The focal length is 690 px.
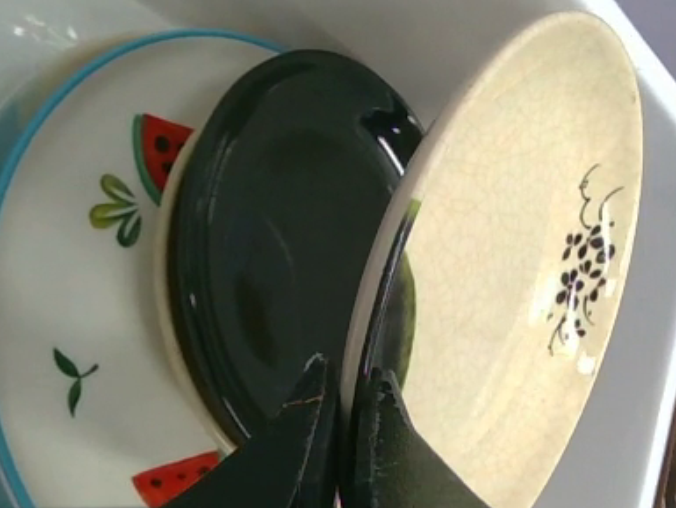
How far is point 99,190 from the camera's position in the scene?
206mm

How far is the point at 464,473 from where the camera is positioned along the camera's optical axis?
0.192 m

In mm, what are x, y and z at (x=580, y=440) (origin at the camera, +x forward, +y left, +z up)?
(261, -95, -73)

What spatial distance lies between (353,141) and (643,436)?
6.02 inches

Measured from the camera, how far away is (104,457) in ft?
0.629

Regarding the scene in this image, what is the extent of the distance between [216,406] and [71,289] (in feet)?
0.171

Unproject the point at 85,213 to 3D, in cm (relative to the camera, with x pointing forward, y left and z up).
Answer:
(20.1, 7.2, 1.1)

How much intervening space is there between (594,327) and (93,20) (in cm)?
20.5

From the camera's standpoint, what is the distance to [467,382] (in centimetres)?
19.2

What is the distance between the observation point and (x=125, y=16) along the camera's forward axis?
0.838 feet

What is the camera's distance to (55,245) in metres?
0.192

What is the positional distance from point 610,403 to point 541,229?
96 millimetres

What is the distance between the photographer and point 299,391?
126 millimetres

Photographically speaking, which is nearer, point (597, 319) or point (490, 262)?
point (490, 262)

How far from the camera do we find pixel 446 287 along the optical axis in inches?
6.70

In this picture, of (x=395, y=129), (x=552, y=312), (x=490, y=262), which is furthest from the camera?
(x=395, y=129)

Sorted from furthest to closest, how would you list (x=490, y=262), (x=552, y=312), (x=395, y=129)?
1. (x=395, y=129)
2. (x=552, y=312)
3. (x=490, y=262)

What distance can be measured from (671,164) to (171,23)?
0.197m

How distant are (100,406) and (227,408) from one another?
0.035 meters

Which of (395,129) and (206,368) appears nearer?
(206,368)

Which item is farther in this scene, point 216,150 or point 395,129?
point 395,129

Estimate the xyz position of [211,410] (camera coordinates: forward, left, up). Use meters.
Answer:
(0.202, 0.037, -0.046)

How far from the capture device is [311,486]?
8.4 cm
